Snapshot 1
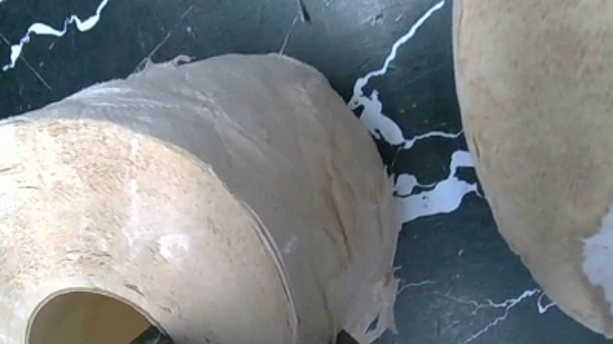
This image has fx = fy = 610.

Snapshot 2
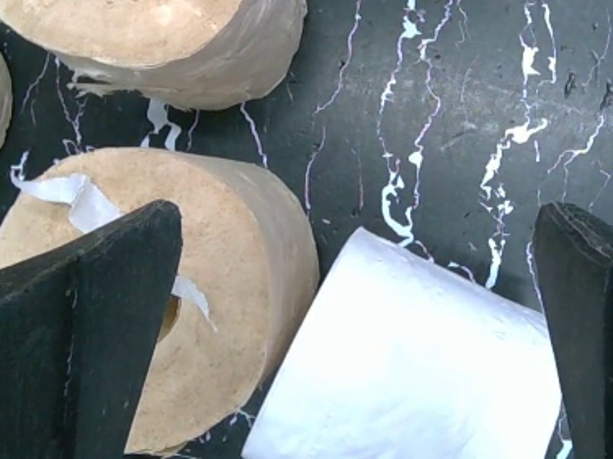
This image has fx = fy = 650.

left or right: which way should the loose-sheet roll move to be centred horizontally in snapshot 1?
right
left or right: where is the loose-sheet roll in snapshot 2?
right
